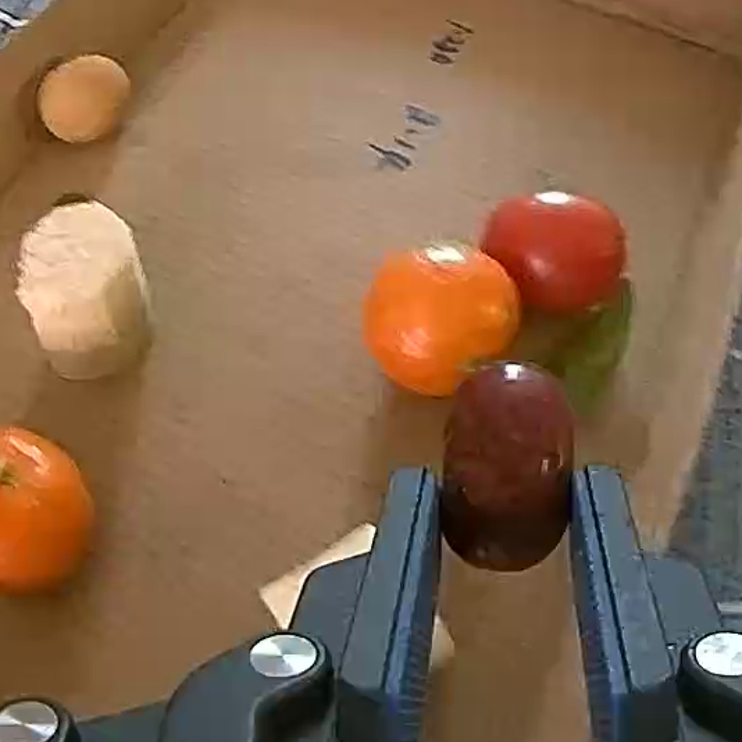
Which is horizontally closer to the left edge of the image, the red tomato at pixel (562, 246) or the pale round fruit at pixel (84, 96)?
Answer:
the pale round fruit
If the arm must approach the red tomato at pixel (562, 246) from the side without crossing over the pale round fruit at pixel (84, 96) in the image, should it come from the right or left?
Answer:
right
